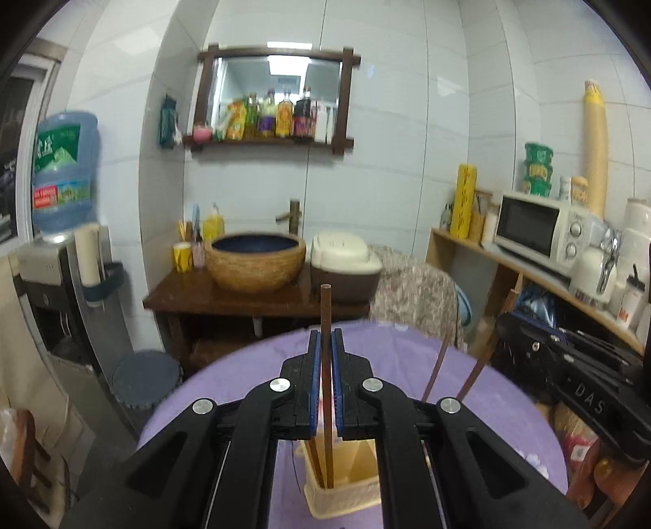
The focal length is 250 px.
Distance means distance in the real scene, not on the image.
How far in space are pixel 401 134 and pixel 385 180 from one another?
0.266 metres

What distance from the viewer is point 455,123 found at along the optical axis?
1.071 m

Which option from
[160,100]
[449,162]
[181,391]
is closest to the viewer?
[181,391]

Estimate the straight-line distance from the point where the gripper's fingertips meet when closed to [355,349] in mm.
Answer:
461

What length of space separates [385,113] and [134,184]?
1.122 metres

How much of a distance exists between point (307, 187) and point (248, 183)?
0.271m

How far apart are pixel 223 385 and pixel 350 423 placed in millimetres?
446

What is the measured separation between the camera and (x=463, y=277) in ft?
4.079

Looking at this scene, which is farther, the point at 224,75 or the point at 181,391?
the point at 224,75

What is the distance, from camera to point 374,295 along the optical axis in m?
0.850

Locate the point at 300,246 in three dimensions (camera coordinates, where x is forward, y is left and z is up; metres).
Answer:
(0.871, 0.090, 0.095)

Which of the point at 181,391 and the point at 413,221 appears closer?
the point at 181,391

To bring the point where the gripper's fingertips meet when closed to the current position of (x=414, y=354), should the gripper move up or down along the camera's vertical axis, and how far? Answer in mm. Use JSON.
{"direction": "down", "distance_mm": 160}

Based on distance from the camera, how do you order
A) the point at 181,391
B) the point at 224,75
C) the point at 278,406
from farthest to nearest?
the point at 224,75
the point at 181,391
the point at 278,406

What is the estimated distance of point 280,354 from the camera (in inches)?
20.69

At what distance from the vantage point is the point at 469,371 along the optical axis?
0.492 meters

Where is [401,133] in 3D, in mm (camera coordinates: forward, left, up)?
(1066, -373, 696)

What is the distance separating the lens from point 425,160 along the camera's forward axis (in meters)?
1.132

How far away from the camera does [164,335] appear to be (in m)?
0.832

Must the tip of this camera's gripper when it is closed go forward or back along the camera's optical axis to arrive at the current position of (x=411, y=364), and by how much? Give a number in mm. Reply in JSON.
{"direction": "forward", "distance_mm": 388}

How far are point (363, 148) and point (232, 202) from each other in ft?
2.177

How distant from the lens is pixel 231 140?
0.887 meters

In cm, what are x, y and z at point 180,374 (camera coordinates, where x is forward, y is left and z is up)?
(72.6, 52.0, -35.8)

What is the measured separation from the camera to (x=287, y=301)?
0.793 m

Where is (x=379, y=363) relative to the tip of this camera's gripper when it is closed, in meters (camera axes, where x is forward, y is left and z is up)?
(0.392, -0.117, -0.167)

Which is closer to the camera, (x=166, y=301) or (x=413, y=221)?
(x=166, y=301)

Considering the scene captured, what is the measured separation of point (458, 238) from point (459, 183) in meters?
0.269
